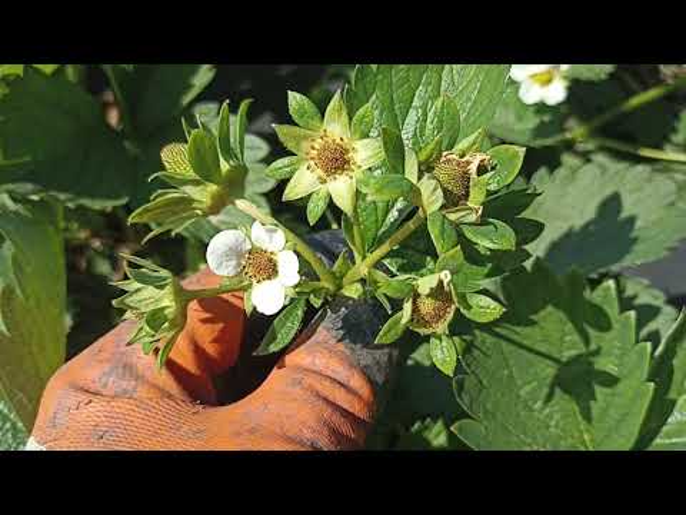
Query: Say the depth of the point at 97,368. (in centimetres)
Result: About 48.9 centimetres.
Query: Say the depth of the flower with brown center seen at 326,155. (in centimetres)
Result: About 45.9 centimetres.
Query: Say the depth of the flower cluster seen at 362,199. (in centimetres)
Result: About 49.2 centimetres.
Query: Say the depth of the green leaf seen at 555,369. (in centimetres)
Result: About 54.2 centimetres.
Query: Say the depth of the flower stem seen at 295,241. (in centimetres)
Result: About 46.8 centimetres.
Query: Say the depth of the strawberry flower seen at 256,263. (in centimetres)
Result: About 45.9 centimetres.
